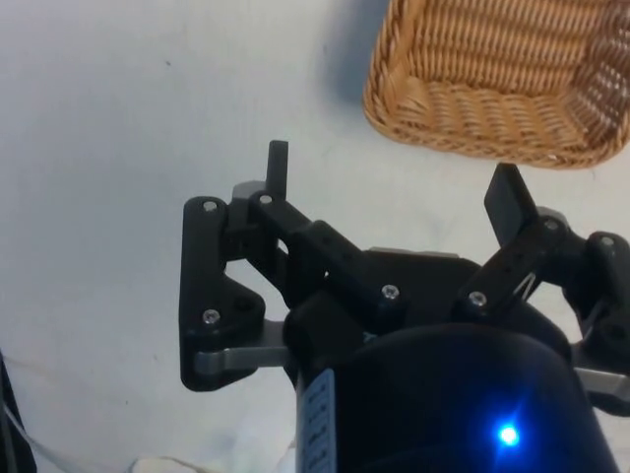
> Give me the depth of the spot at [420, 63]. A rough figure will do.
433 mm
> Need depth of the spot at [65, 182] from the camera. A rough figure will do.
500 mm
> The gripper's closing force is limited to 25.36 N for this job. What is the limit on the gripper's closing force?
25.36 N
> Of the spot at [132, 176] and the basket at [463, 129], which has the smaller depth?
the basket at [463, 129]
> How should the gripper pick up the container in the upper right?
Pinch one wall gently at the rim, with one finger inside and one outside, and lift it slowly.
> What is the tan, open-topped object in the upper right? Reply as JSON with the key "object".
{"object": "basket"}
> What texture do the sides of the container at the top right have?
Woven, like wicker
